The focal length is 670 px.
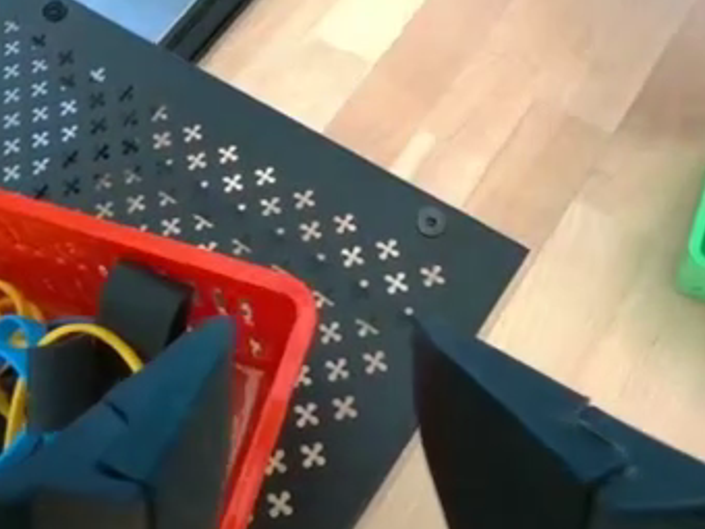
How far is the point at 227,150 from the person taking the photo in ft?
0.746

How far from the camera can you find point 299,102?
414 mm

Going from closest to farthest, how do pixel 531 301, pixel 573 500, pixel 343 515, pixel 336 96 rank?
pixel 573 500 → pixel 343 515 → pixel 531 301 → pixel 336 96

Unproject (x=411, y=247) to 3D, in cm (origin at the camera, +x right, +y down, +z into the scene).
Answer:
(1.7, -0.5, 21.4)

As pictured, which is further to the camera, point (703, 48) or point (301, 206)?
point (703, 48)

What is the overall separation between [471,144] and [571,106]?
63mm

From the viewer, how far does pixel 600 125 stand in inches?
15.91

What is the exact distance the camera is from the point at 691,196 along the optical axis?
0.388m

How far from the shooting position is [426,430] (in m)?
0.101

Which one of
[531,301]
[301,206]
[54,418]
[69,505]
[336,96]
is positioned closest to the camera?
[69,505]

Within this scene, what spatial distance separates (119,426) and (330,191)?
0.529 feet

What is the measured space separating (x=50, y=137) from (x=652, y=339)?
0.989 feet

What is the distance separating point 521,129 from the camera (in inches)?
15.93

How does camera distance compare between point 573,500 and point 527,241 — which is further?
point 527,241

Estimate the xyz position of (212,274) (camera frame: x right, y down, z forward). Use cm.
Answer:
(-3.3, 0.2, 15.4)

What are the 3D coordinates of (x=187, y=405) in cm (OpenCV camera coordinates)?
(-1.8, 1.5, 7.2)

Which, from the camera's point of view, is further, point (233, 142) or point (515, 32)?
point (515, 32)

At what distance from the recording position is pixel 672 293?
1.213ft

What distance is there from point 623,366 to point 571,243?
0.068 meters

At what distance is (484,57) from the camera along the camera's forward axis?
423 millimetres

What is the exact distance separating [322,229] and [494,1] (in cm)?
28.8

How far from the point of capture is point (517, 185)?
39.2cm
